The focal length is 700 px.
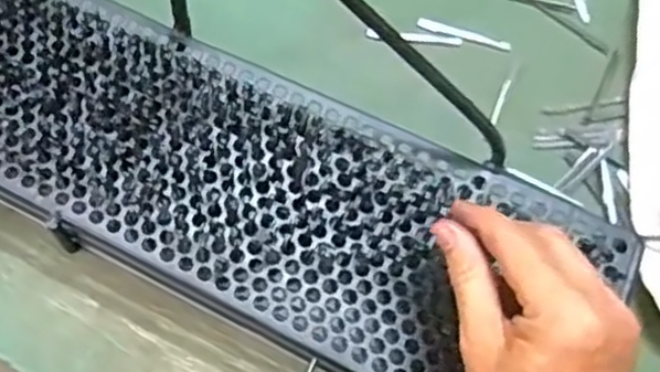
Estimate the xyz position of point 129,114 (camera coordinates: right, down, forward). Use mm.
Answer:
(-122, -43, 408)

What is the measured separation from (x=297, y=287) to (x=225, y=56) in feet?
0.505

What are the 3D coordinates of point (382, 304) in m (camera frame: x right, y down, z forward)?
(0.026, 0.065, 0.402)

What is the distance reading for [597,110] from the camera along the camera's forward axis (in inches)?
21.46

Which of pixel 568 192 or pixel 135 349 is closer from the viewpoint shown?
pixel 135 349

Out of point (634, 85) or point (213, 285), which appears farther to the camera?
point (634, 85)

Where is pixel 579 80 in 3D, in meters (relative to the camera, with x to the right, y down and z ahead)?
(0.176, -0.078, 0.552)

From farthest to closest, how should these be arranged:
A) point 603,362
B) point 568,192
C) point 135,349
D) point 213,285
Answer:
point 568,192
point 135,349
point 213,285
point 603,362

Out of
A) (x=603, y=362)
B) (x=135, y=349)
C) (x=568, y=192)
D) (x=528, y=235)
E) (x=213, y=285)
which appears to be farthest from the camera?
(x=568, y=192)

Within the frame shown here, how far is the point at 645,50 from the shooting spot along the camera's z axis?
56.1 centimetres

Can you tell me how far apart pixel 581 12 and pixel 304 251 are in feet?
1.038

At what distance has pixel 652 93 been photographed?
0.550 meters

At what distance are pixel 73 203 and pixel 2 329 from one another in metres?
0.107

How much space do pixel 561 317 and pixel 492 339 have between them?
36 mm

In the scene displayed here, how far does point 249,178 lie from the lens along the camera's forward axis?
0.409 m

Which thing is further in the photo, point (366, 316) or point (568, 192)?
point (568, 192)

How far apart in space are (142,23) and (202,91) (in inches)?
2.65

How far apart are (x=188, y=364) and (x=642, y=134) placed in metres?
0.351

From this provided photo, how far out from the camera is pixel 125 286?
0.442m

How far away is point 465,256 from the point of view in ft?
1.140

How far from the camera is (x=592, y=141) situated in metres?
0.529

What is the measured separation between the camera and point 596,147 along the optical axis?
526 mm

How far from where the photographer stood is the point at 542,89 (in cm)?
54.7
